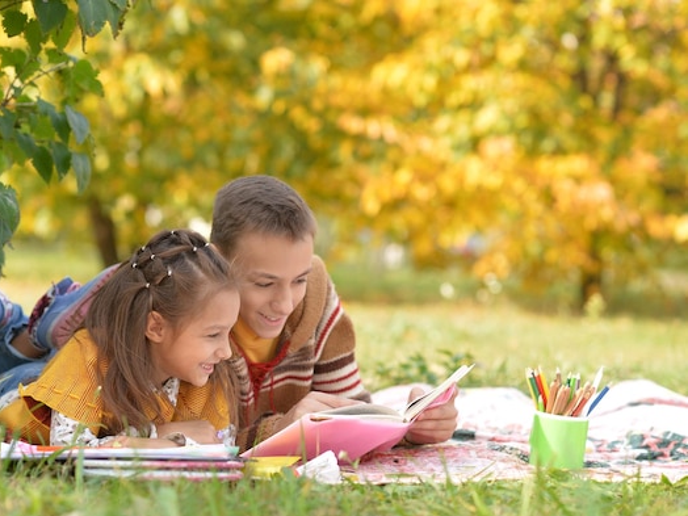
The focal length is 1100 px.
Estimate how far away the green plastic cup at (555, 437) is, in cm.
275.8
